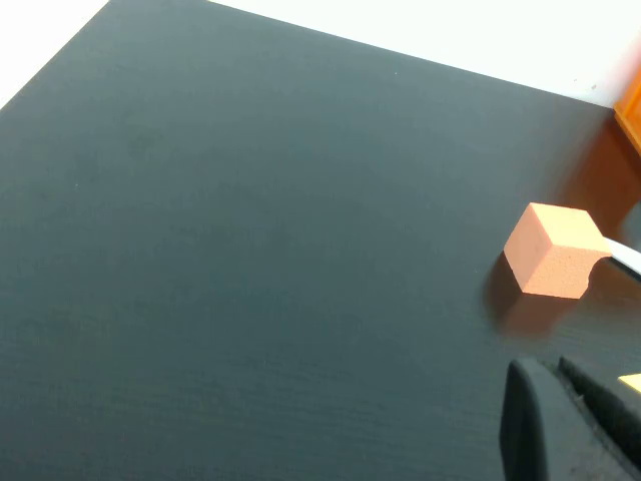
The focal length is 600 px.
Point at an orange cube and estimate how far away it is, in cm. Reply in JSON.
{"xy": [551, 252], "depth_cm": 32.9}
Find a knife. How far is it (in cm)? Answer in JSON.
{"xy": [626, 257], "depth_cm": 39.7}
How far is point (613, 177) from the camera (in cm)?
48.4
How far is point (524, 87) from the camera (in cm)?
58.1
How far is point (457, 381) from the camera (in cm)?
28.7
